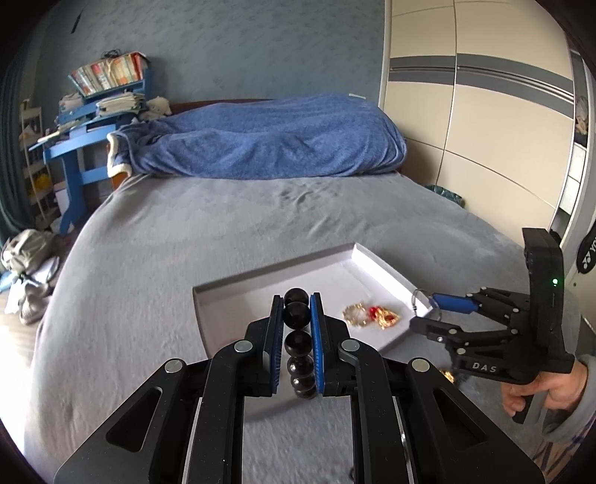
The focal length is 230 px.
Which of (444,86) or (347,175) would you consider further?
(444,86)

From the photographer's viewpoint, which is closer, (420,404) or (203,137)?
(420,404)

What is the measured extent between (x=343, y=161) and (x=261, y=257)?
0.700 meters

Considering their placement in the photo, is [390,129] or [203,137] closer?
[203,137]

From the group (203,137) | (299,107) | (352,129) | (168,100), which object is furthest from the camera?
(168,100)

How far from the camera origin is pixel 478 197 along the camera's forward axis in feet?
3.541

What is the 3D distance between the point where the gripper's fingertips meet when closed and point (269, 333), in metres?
0.046

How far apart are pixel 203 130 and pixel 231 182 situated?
0.350 metres

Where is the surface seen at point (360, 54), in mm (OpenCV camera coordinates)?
(546, -1678, 1426)

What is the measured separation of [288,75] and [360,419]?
1.904 m

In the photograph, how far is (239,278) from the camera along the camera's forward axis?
32.0cm

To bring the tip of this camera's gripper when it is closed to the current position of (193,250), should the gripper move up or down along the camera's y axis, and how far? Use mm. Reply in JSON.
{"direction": "up", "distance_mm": 27}

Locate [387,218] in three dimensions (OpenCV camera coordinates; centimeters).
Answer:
(25.7, -8.0, 62.0)

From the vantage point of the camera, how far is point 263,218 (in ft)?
1.798

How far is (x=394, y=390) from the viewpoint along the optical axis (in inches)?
2.40

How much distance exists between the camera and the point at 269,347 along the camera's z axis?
0.077 metres

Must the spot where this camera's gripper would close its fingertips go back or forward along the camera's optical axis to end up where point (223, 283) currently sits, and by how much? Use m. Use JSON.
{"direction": "forward", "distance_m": 0.178}

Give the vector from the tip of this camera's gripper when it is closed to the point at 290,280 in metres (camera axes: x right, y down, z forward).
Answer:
(-0.012, 0.021, 0.235)

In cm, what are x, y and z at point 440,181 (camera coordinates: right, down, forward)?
(100.9, -46.0, 135.3)

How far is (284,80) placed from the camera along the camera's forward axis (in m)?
1.410

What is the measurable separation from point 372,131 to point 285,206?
2.148ft

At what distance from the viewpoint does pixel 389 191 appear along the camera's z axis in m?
0.837

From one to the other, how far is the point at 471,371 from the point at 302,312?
0.463ft

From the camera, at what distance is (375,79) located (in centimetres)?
159.6

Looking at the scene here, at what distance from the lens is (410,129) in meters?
1.508

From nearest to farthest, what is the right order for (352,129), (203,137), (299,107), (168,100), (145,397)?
1. (145,397)
2. (203,137)
3. (352,129)
4. (299,107)
5. (168,100)

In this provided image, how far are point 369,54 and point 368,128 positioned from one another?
1.306m
